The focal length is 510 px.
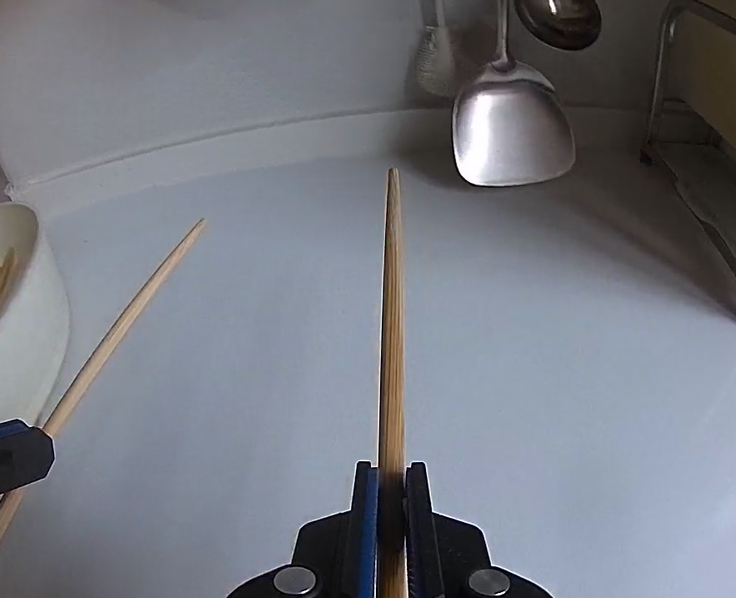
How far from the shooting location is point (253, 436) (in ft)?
0.84

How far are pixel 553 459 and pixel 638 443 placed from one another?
0.153 feet

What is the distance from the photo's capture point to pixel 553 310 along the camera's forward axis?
0.963ft

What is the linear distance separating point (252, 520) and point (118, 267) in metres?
0.26

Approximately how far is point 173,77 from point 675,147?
0.45 m

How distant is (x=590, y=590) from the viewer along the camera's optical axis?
175 millimetres

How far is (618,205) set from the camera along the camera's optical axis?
14.38 inches

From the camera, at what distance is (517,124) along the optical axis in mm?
352

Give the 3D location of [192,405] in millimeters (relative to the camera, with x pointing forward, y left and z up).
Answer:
(274, 99, -58)

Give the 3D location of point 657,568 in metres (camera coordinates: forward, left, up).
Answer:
(0.176, -0.127, -0.114)

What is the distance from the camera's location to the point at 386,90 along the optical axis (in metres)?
0.43

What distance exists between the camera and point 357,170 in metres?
0.44

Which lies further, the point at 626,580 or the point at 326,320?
the point at 326,320

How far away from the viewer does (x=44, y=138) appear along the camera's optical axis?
0.45 metres

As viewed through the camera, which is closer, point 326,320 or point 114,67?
point 326,320

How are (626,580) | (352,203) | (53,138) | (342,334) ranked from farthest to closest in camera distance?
(53,138) > (352,203) > (342,334) > (626,580)

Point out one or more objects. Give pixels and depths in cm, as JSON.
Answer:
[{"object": "ladle", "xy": [554, 9], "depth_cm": 30.9}, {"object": "steel spatula", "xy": [508, 129], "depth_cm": 35.5}, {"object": "tub", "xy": [42, 286], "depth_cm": 28.1}]

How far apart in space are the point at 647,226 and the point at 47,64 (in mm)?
549
